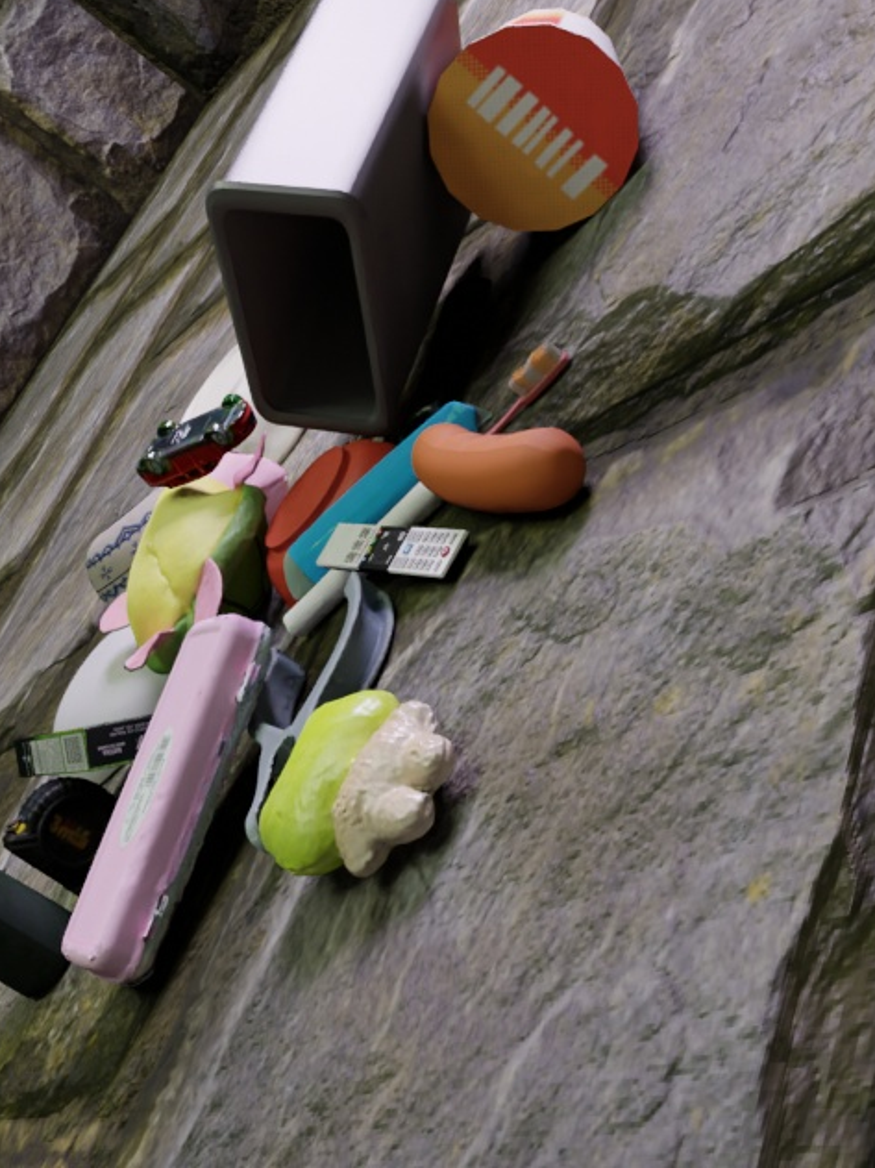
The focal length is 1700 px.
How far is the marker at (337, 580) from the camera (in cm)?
96.0
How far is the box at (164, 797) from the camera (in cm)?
89.9
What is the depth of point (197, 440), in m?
1.070
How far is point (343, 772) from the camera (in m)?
0.717
